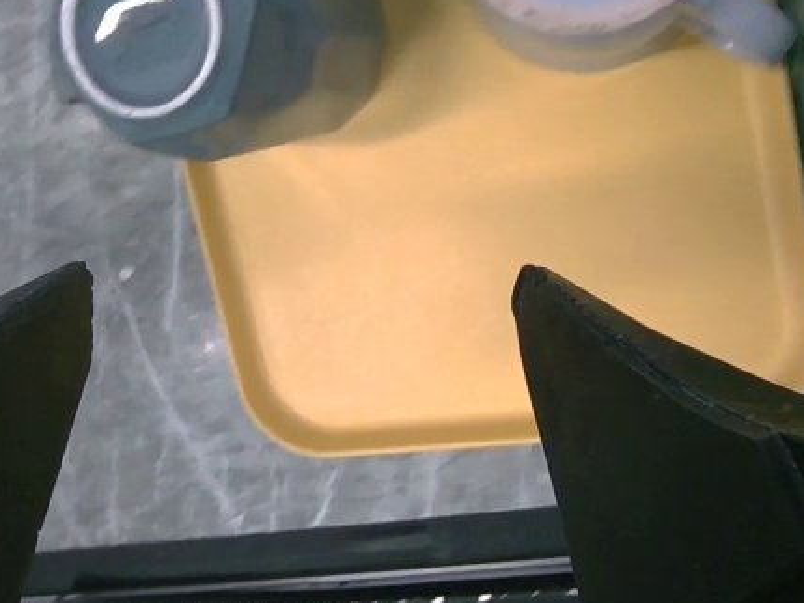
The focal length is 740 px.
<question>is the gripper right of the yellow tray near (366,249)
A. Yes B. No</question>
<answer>B</answer>
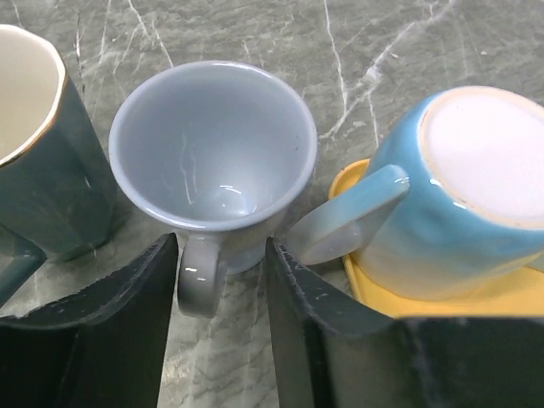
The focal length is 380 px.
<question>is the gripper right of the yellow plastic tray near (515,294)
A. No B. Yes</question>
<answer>A</answer>
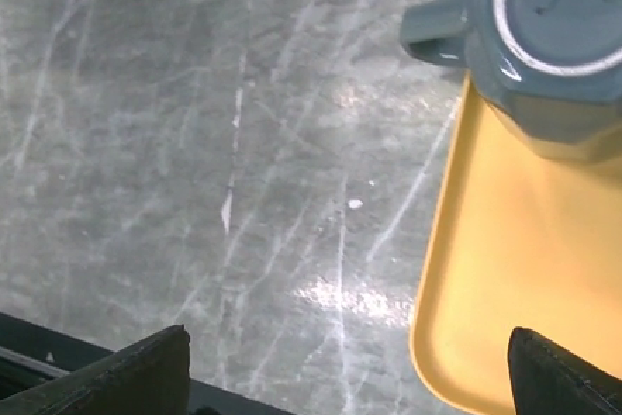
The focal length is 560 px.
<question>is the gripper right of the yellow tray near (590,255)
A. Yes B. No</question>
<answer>B</answer>
